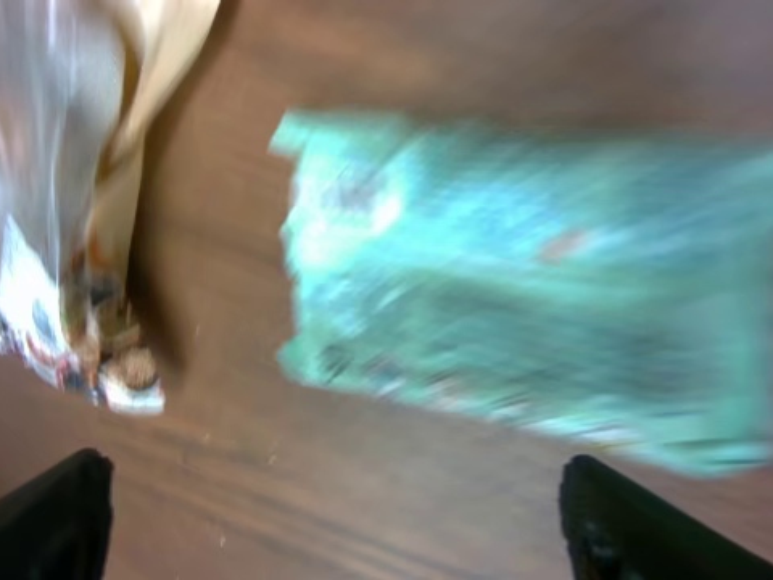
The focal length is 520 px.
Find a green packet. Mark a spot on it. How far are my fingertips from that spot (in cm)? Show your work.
Where the fingertips would meet: pixel (348, 479), depth: about 9.5 cm
Green packet: pixel (541, 274), depth: about 14.4 cm
Ahead = object depth - fingertip depth = 14.4 - 9.5 = 4.9 cm
Right of the fingertips: about 5.3 cm
Down from the fingertips: about -3.8 cm
Total distance = sqrt(ahead^2 + right^2 + down^2) = sqrt(4.9^2 + 5.3^2 + (-3.8)^2) = 8.2 cm
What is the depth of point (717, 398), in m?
0.14
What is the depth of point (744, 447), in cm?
13.6
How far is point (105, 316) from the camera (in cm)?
18.3
